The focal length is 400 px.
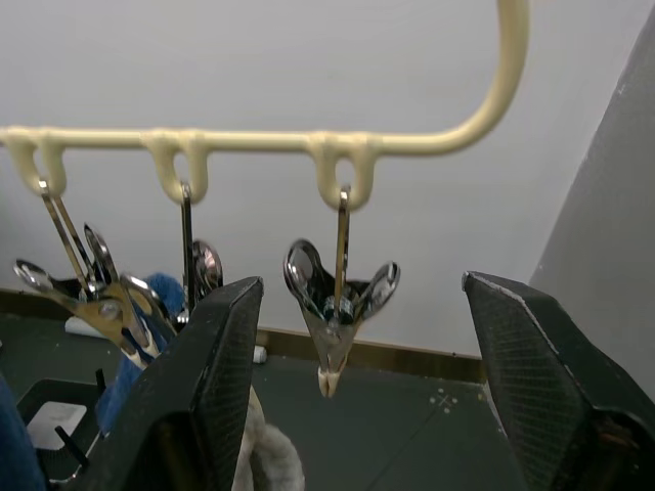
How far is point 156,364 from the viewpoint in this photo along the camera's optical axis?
0.067m

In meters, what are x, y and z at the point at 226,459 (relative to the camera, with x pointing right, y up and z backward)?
(-0.019, -0.040, -0.074)

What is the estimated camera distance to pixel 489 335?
3.67 inches

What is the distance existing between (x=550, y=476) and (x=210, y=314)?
6.8cm

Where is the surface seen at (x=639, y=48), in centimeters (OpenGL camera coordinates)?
(51.0, 32.0, -64.8)

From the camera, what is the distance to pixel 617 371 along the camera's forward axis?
0.064 m

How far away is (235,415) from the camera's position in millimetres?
80

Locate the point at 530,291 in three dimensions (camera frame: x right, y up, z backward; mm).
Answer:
(42, -10, -83)

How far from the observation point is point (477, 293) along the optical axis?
0.334 ft

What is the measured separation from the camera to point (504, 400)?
84mm

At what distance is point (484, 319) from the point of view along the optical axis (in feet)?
0.317

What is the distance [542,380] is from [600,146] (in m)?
0.831

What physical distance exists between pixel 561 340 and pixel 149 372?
0.232 ft

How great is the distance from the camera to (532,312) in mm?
76

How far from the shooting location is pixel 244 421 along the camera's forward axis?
86 mm

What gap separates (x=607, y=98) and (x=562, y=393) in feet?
2.847

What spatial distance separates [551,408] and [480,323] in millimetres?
34

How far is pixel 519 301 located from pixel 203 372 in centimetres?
6.1
